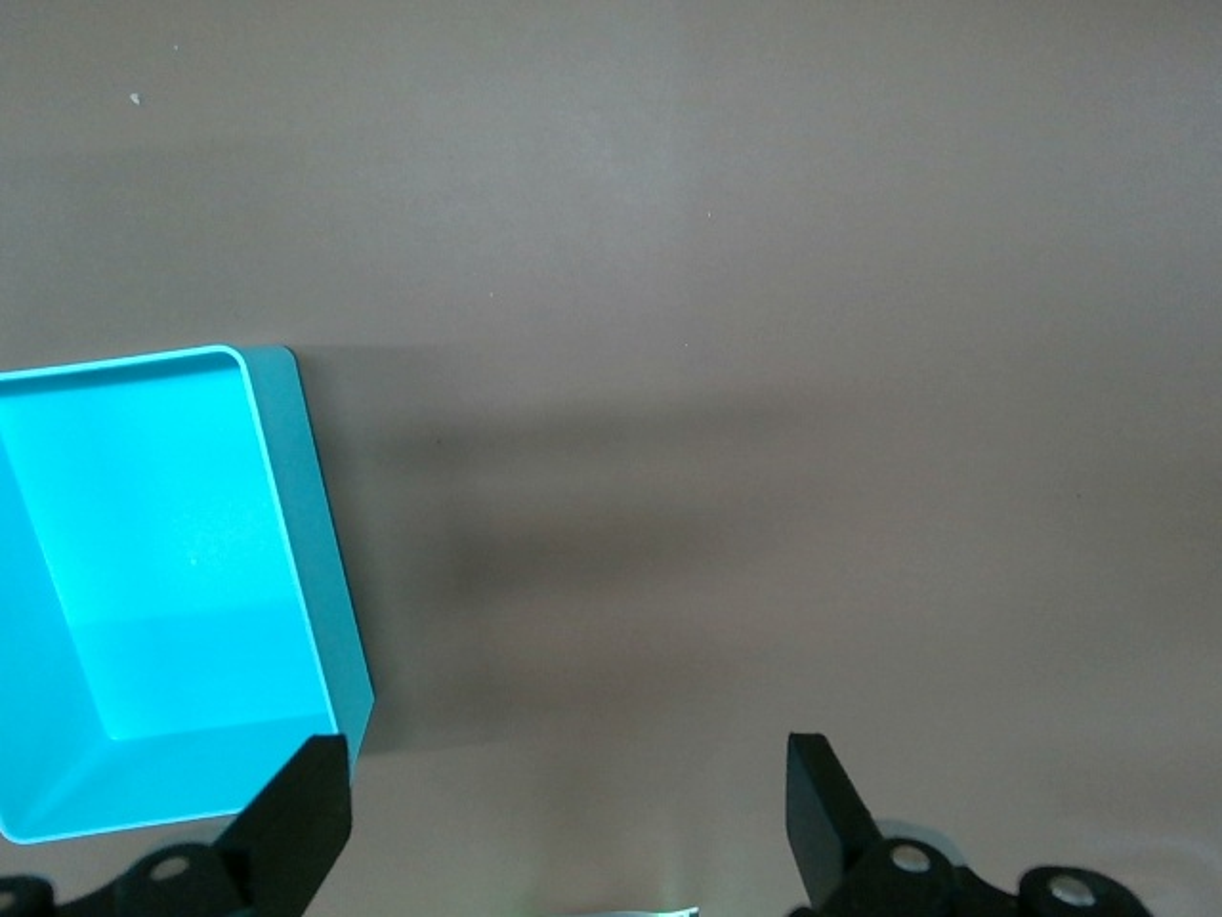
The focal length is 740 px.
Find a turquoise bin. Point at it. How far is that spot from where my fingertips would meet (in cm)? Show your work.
Where the fingertips would meet: pixel (570, 746), depth ≈ 16.4 cm
Turquoise bin: pixel (180, 640), depth ≈ 58.7 cm
Ahead = object depth - fingertip depth = 58.7 - 16.4 = 42.3 cm
Right of the fingertips ≈ -33.9 cm
Down from the fingertips ≈ 7.7 cm
Total distance = √(ahead² + right² + down²) = √(42.3² + (-33.9)² + 7.7²) = 54.8 cm
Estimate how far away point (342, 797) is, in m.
0.146
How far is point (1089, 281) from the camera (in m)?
0.548
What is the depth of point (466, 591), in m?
0.588
